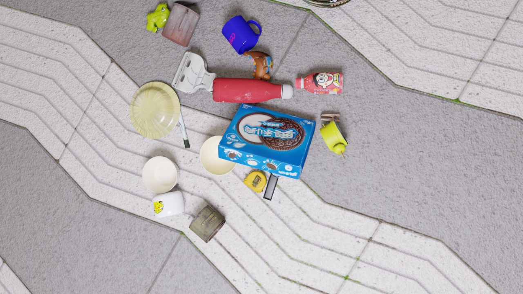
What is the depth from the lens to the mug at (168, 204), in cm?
116.5
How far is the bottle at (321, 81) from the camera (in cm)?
110.2
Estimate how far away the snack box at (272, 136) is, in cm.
107.0
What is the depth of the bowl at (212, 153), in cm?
114.2
